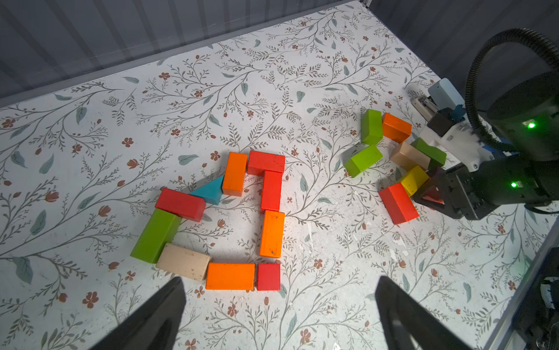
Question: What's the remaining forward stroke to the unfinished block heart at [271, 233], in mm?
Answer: 149 mm

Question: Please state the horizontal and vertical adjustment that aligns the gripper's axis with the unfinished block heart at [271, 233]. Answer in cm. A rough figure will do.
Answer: 1 cm to the left; 11 cm down

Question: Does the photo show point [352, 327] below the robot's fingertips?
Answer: yes

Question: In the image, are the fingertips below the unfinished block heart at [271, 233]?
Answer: yes

